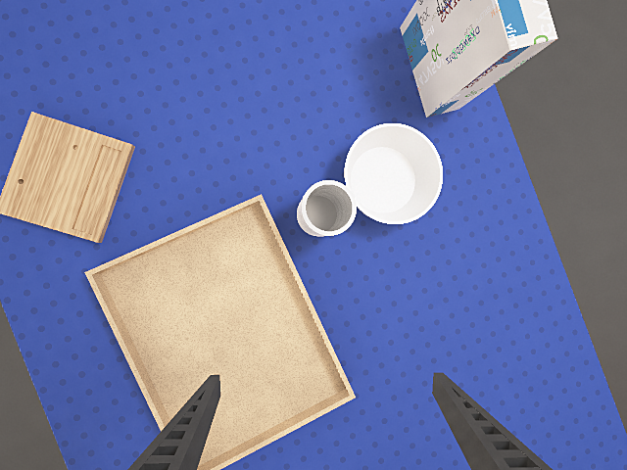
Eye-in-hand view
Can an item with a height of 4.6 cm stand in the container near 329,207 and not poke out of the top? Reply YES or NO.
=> YES
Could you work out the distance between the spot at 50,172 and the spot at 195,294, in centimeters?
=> approx. 18.7 cm
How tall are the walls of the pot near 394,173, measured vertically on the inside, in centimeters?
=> approx. 3.8 cm
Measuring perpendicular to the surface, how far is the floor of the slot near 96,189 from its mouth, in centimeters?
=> approx. 0.4 cm
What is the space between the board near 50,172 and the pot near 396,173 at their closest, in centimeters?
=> approx. 21.9 cm
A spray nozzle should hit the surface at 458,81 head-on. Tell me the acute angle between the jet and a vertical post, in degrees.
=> approx. 90 deg
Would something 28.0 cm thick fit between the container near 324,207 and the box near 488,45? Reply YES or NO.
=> NO
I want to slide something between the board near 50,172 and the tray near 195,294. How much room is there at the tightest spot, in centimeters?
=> approx. 2.4 cm
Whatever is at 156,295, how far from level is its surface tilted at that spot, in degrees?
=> approx. 0 deg
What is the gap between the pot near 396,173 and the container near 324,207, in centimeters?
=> approx. 0.6 cm
